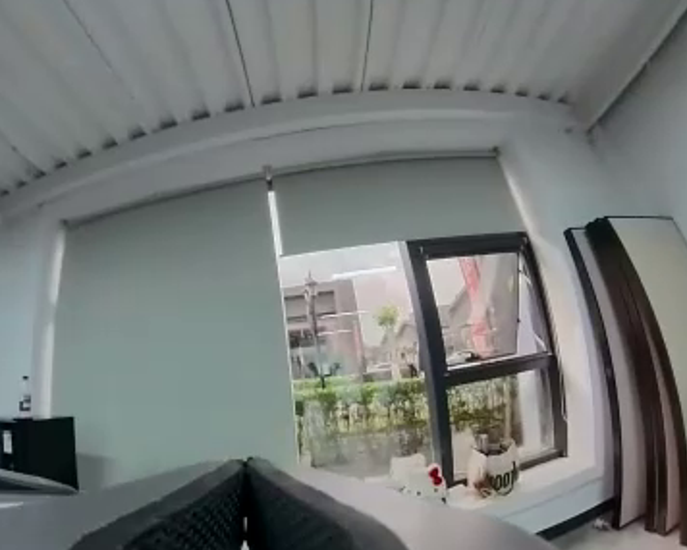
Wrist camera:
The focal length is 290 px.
Which is the far one, the spot at pixel (x=22, y=431) or the spot at pixel (x=309, y=159)?
Answer: spot at pixel (x=309, y=159)
In three-dimensional space, how far apart are the spot at pixel (x=87, y=180) and the spot at pixel (x=309, y=159) in feet? Number only.
Answer: 5.6
What's the spatial distance between the spot at pixel (x=166, y=467) and the spot at pixel (x=423, y=348) in feet? Number only.
Answer: 5.9
how far is the spot at pixel (x=207, y=282) from the spot at pixel (x=159, y=309) in real life
Give it in feet. Number only.
Answer: 1.3
